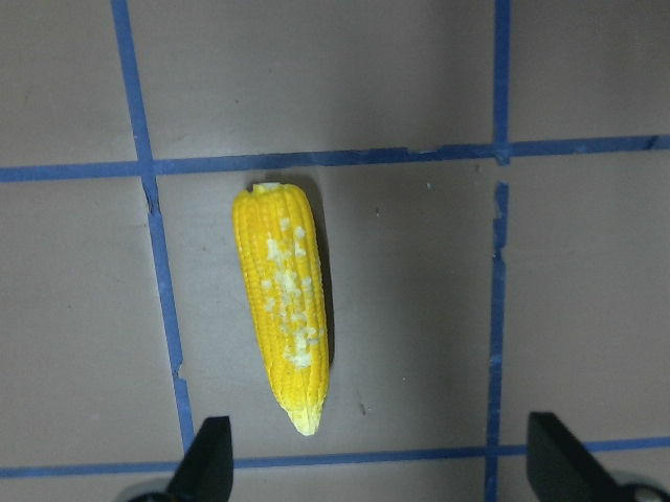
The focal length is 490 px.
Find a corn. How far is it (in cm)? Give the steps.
Pixel: (273, 220)
Edges: (251, 314), (324, 303)
Apparent size = sqrt((324 - 251)^2 + (314 - 303)^2) = 74 px
True size: about 4.7 cm
Distance = focal length * true size / apparent size = 490 * 4.7 / 74 = 31.1 cm
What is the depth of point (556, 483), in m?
0.12
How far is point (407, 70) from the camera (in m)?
0.31
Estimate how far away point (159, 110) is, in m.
0.31
